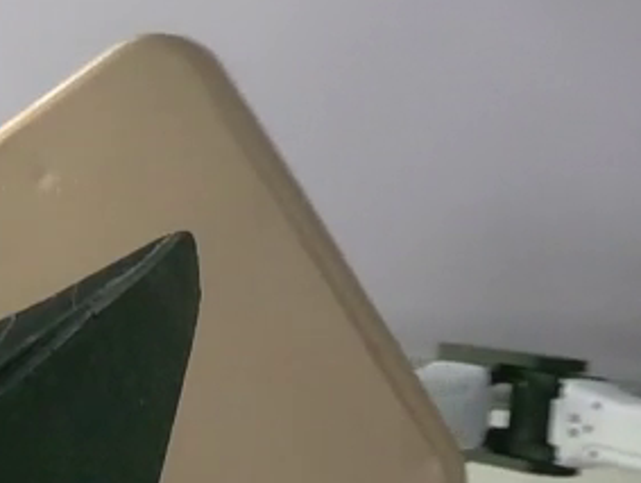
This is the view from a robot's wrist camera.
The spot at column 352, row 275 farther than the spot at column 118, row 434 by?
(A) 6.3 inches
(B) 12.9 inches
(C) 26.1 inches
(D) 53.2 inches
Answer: (A)
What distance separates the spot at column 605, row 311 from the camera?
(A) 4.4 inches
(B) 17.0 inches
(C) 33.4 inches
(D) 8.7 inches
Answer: (C)
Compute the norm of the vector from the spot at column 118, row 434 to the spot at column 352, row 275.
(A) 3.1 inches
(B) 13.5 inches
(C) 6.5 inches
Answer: (C)
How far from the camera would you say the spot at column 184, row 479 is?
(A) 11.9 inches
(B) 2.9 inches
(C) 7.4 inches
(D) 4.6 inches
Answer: (A)
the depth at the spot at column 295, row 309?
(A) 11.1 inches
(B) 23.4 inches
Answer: (A)
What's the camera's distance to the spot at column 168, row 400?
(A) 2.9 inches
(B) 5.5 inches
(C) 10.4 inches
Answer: (B)
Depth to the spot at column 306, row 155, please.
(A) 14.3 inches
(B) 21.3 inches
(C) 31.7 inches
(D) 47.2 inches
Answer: (C)
